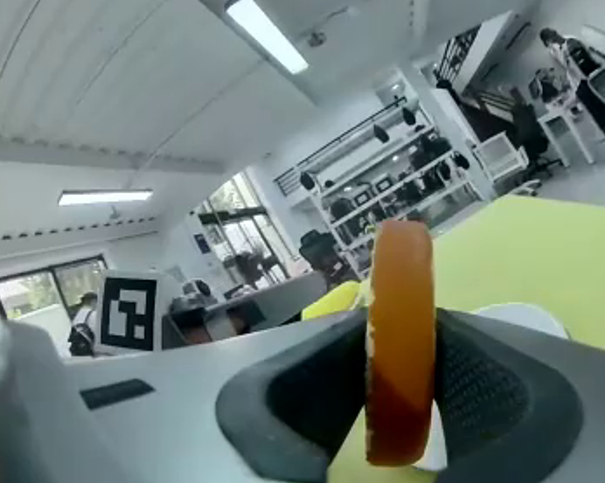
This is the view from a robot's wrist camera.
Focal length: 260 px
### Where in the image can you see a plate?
column 510, row 313

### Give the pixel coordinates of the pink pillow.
I don't see the pink pillow anywhere in the frame.

